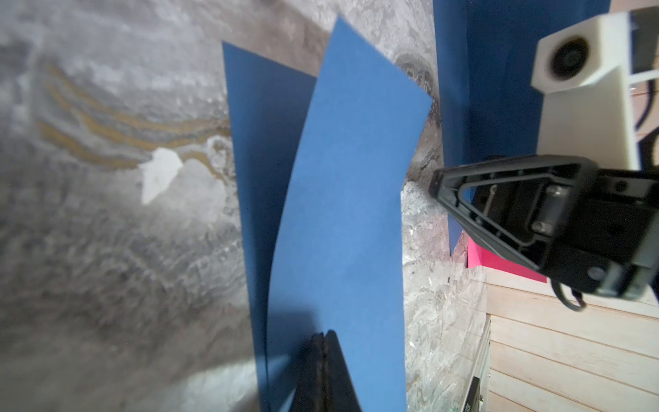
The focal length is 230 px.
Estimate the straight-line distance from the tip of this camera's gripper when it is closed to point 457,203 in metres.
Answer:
0.10

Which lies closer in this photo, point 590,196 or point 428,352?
point 590,196

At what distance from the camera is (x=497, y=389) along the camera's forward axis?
618 mm

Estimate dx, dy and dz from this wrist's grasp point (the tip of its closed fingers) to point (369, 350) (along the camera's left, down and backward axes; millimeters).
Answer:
(-24, 23, -31)

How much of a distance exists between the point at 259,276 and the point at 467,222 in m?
0.13

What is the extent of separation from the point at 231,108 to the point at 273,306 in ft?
0.20

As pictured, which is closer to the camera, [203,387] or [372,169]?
[203,387]

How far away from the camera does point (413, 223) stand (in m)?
0.17

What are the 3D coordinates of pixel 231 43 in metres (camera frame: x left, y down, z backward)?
(0.027, -0.043, -0.065)

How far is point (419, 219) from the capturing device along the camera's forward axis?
0.18 m

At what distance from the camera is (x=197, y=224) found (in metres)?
0.06

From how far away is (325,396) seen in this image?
0.07 meters

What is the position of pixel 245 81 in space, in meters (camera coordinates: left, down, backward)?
(0.024, -0.035, -0.068)

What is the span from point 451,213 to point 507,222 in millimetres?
40

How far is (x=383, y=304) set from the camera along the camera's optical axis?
0.438 ft

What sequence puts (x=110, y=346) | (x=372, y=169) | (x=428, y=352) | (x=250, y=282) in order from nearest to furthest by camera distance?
1. (x=110, y=346)
2. (x=250, y=282)
3. (x=372, y=169)
4. (x=428, y=352)

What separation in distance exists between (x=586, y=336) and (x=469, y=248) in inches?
17.61

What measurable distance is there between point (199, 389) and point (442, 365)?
0.920 feet

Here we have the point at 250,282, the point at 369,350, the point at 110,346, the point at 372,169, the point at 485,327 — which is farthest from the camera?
the point at 485,327

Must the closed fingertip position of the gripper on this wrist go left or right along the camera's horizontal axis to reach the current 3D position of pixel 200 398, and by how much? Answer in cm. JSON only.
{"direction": "left", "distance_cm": 3.5}

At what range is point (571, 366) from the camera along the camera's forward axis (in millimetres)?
514

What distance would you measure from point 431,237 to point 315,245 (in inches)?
5.98

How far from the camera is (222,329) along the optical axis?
67mm

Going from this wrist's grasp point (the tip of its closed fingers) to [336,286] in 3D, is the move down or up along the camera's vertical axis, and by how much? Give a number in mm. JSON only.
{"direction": "up", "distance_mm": 19}

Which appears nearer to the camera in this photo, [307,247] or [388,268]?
[307,247]

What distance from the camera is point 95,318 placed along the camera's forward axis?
1.88 inches

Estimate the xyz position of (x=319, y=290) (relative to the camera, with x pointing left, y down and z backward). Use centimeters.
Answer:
(0.3, 3.1, -9.1)
